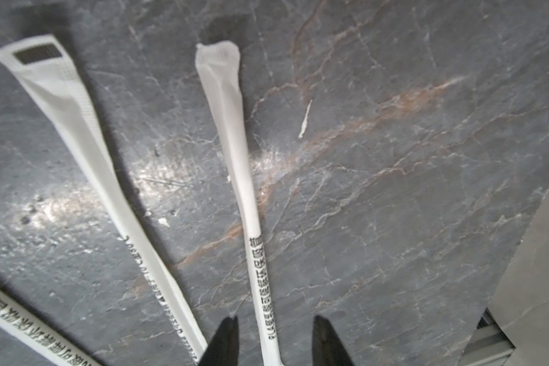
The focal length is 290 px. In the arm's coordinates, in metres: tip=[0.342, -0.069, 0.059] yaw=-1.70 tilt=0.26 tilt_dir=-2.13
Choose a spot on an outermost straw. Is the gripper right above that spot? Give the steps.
Outermost straw: pixel (239, 157)
Where the gripper would land: (258, 227)
Offset right in the image ≈ -0.006 m
Offset up in the image ≈ 0.036 m
Image right, in the arm's axes = (cos(yaw), sin(yaw)) = (cos(-1.70), sin(-1.70)) = (-0.129, -0.992)
Image up, in the arm's axes = (-sin(yaw), cos(yaw)) = (0.992, -0.129)
Move = offset right × image right + offset up × image up = -0.006 × (-0.129, -0.992) + 0.036 × (0.992, -0.129) = (0.036, 0.001) m
Target = tip + move = (0.342, -0.069) + (0.036, 0.001) = (0.378, -0.068) m
Length of the move = √(0.036² + 0.001²) = 0.036 m
Lined up (within 0.02 m)? 0.036 ≥ 0.02, so no
